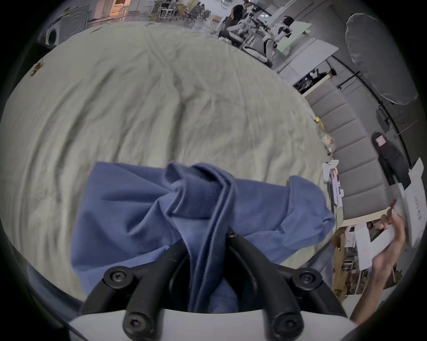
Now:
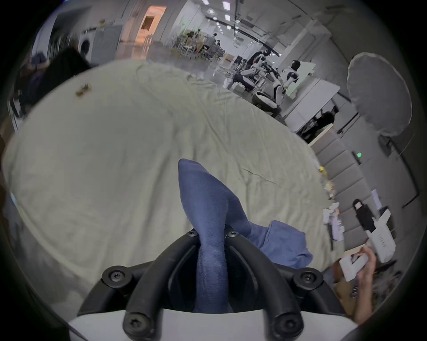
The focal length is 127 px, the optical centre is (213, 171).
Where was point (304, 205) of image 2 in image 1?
[298, 149]
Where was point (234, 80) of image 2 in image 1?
[219, 36]
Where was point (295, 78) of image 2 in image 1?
[288, 33]
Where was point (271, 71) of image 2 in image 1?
[261, 25]
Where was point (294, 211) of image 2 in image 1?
[282, 153]
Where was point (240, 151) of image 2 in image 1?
[188, 67]
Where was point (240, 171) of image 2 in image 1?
[176, 83]
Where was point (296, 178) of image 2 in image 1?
[284, 115]
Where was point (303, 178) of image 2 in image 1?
[294, 118]
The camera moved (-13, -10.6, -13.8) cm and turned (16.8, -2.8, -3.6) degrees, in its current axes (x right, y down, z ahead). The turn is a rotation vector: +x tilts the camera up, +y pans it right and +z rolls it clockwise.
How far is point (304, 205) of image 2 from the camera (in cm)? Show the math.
In image 1: (298, 149)
Lens distortion: too large to triangulate
Estimated depth ≈ 46.6 cm
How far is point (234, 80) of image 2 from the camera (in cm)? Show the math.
In image 1: (219, 36)
Lens distortion: too large to triangulate
Estimated depth ≈ 308.8 cm
